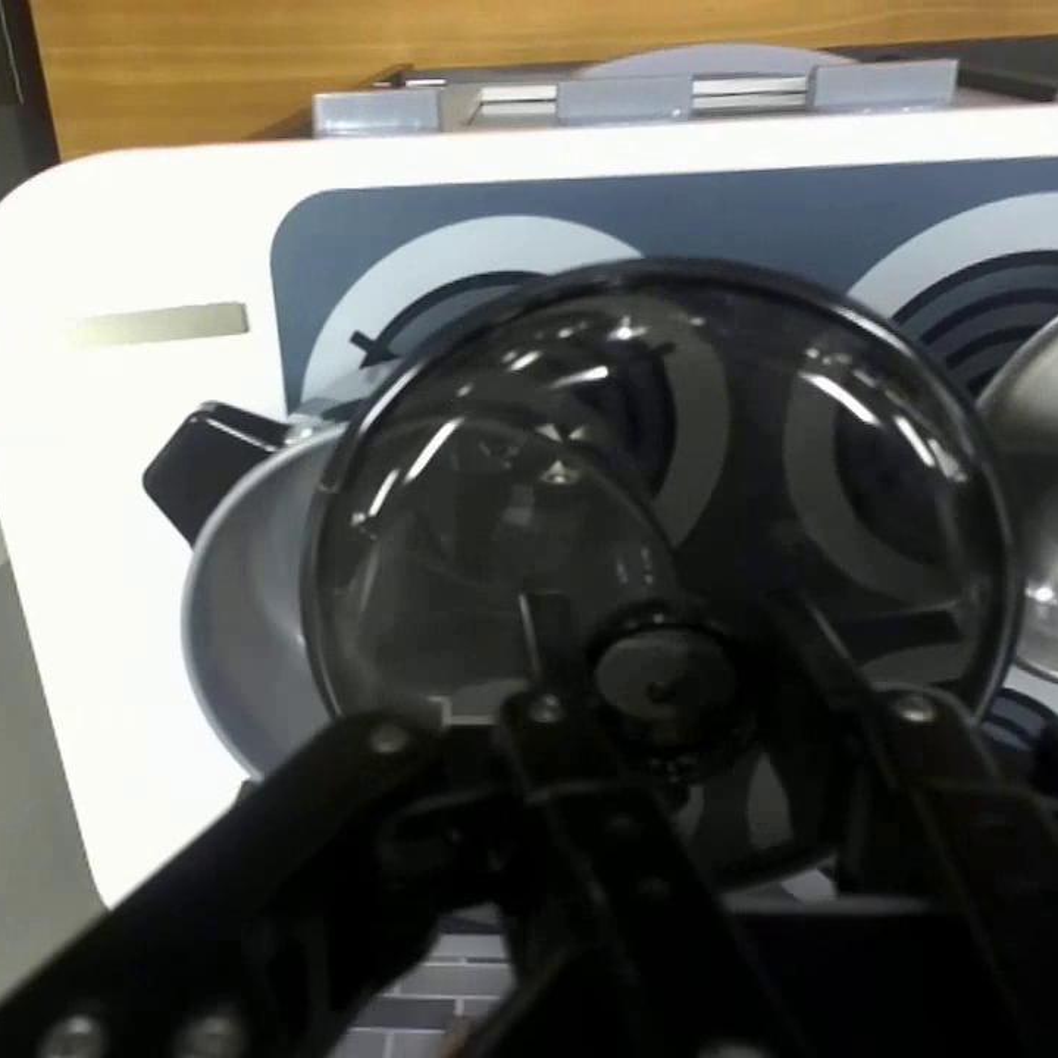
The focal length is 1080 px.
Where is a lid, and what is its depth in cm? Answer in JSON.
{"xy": [669, 445], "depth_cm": 15.9}
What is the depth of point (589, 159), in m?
0.261
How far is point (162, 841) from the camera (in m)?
0.384
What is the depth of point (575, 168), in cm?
26.2
